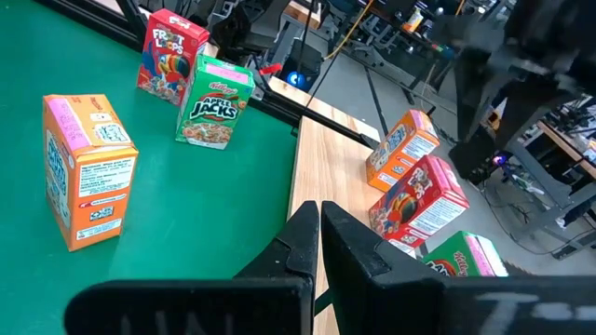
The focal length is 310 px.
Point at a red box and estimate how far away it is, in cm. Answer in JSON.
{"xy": [423, 203], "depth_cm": 35.3}
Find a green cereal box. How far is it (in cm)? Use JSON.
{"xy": [218, 93], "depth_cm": 38.9}
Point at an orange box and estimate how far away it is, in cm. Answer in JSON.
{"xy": [89, 150], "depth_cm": 20.9}
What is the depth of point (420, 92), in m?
4.535
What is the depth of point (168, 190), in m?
0.366
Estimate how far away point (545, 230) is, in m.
2.646
